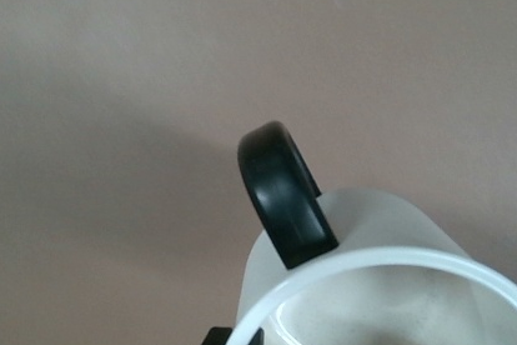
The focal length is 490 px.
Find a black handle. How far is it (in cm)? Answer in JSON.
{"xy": [284, 190], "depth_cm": 12.1}
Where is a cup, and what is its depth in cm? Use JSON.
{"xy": [370, 305], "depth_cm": 19.5}
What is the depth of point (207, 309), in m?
0.385
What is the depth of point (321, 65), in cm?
35.5
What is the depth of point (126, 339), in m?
0.394
